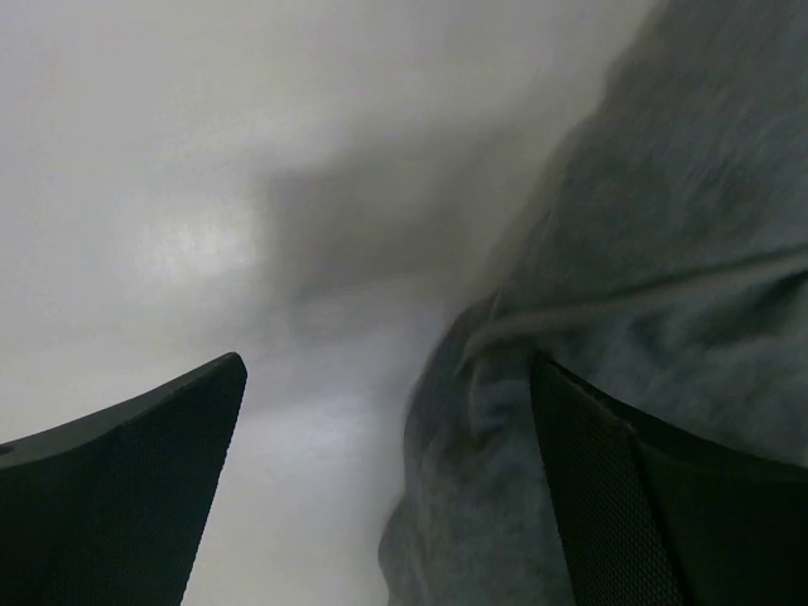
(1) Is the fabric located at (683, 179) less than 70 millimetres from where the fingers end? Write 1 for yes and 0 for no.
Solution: 0
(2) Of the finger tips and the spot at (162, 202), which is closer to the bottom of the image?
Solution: the finger tips
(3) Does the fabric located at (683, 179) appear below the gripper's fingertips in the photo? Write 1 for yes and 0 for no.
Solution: 0
